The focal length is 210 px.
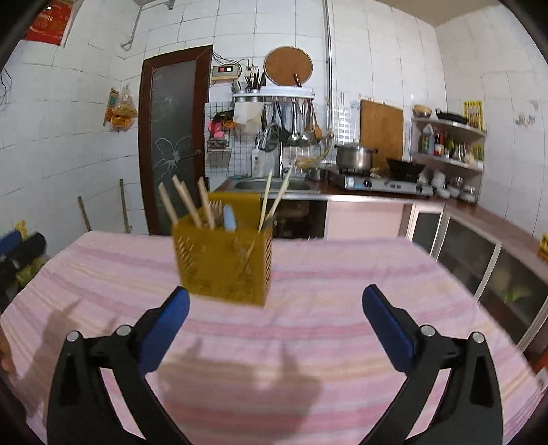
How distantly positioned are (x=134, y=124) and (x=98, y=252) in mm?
1541

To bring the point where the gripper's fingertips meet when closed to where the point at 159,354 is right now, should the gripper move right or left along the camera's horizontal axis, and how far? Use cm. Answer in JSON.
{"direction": "left", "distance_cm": 4.9}

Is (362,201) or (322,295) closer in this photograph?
(322,295)

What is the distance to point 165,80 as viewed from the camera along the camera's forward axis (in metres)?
1.285

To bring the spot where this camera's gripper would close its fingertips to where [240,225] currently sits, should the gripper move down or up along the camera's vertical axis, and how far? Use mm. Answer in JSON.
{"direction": "up", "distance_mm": 35}

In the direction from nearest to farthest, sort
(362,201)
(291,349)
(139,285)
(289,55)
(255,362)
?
(255,362) → (291,349) → (139,285) → (362,201) → (289,55)

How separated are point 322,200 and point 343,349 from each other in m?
0.960

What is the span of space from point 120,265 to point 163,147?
1456 millimetres

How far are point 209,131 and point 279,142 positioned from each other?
550mm

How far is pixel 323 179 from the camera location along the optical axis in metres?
1.489

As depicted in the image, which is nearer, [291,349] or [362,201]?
[291,349]

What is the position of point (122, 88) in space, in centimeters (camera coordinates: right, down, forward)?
(-137.2, -123.4, 121.8)

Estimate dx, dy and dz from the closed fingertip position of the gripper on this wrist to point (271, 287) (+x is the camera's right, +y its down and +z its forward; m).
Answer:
(-0.006, 0.078, 0.245)

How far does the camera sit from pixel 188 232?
306 millimetres

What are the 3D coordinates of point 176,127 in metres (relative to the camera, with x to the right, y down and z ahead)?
(-0.792, -0.791, 1.450)

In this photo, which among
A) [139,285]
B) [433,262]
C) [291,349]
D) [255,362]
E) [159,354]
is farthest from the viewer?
[433,262]

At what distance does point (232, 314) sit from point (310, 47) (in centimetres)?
184.4

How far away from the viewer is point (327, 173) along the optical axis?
4.868 feet

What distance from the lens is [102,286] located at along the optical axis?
12.43 inches

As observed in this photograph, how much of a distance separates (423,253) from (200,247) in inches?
20.84

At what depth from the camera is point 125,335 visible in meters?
0.058

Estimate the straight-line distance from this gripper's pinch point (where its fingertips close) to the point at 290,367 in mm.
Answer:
168

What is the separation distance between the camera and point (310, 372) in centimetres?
21.1

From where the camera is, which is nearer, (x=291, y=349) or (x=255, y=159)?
(x=291, y=349)

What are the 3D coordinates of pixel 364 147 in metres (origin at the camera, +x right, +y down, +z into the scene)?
(0.558, -0.484, 1.162)

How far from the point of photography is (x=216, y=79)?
4.225ft

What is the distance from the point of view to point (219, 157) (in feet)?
5.044
